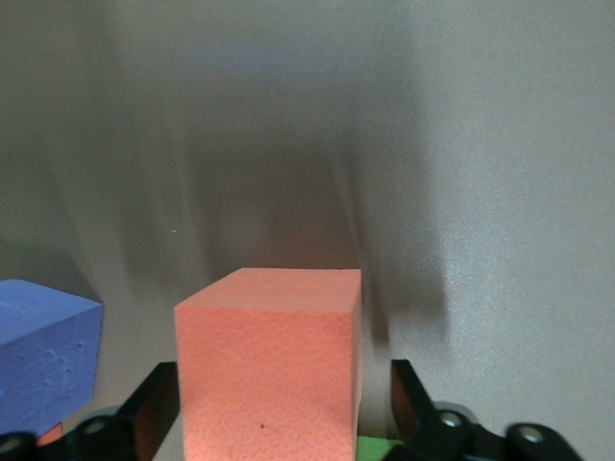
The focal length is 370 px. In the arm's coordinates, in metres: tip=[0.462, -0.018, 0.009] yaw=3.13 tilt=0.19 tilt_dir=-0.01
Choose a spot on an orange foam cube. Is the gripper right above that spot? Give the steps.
Orange foam cube: at (270, 369)
Going straight down, the gripper lands at: (285, 367)
Error right in the image ≈ 0.006 m, ignoring height (the point only appears left of the landing spot because of the viewpoint)
Error up in the image ≈ 0.021 m
Image right, in the arm's axes = (cos(yaw), sin(yaw)) = (cos(3.13), sin(3.13)) = (-1.000, 0.012)
Image up, in the arm's axes = (-sin(yaw), cos(yaw)) = (-0.012, -1.000)
Move = error right × image right + error up × image up = 0.006 × (-1.000, 0.012) + 0.021 × (-0.012, -1.000) = (-0.006, -0.021) m
Goal = tip + move = (0.462, -0.018) + (-0.006, -0.021) = (0.456, -0.039) m
Distance to move = √((-0.006)² + (-0.021)²) = 0.022 m
Lined up (within 0.02 m)? 0.022 ≥ 0.02, so no
